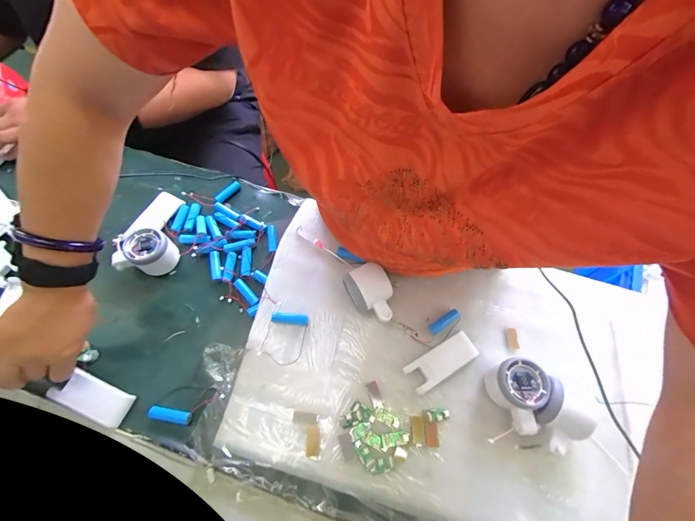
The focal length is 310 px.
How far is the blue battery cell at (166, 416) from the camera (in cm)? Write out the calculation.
Opposite edges: (147, 411), (191, 419)
True size ≈ 5.5 cm
Size in pixels = √((191 - 147)² + (419 - 411)²) = 45 px
Depth = focal length × true size / size in pixels = 310 × 5.5 / 45 = 37.9 cm
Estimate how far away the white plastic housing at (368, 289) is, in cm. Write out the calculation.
Opposite edges: (358, 266), (389, 321)
True size ≈ 8.8 cm
Size in pixels = √((389 - 358)² + (321 - 266)²) = 63 px
Depth = focal length × true size / size in pixels = 310 × 8.8 / 63 = 43.3 cm
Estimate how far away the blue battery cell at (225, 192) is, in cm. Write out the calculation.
Opposite edges: (216, 202), (239, 183)
True size ≈ 5.3 cm
Size in pixels = √((239 - 216)² + (202 - 183)²) = 30 px
Depth = focal length × true size / size in pixels = 310 × 5.3 / 30 = 54.8 cm
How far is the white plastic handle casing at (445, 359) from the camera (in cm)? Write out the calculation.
Opposite edges: (415, 391), (478, 350)
True size ≈ 10.0 cm
Size in pixels = √((478 - 415)² + (391 - 350)²) = 75 px
Depth = focal length × true size / size in pixels = 310 × 10.0 / 75 = 41.3 cm
